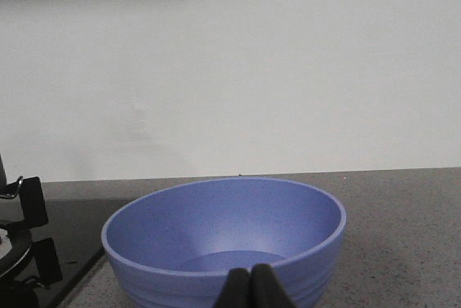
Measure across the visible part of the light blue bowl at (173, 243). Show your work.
Actual span ≈ 12.4 cm
Opposite edges: (117, 276), (343, 227)
Apparent span = √((343 − 117)² + (276 − 227)²) = 231 px
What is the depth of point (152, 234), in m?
0.295
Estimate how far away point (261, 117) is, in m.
0.569
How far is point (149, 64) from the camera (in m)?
0.555
